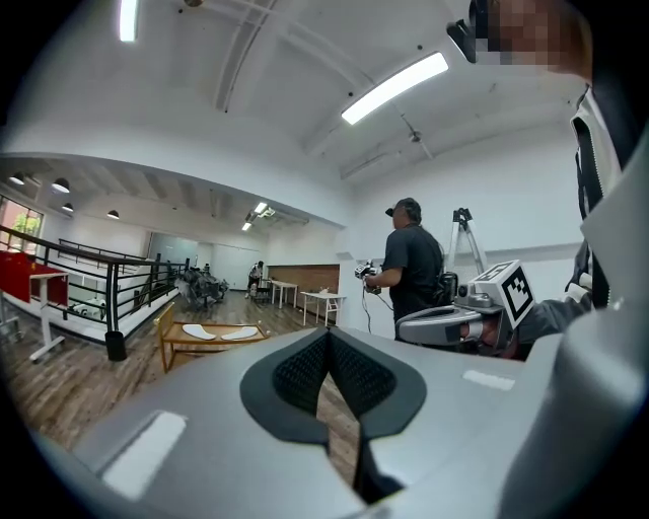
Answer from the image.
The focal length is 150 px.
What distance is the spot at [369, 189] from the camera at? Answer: Maybe 287.2 cm.
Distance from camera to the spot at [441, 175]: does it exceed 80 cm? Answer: yes
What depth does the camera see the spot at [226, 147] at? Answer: Somewhere near 165.9 cm.
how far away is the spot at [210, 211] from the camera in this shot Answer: About 542.5 cm.
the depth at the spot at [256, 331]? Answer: About 95.9 cm from the camera.
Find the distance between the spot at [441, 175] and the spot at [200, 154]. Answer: Approximately 339.8 cm.
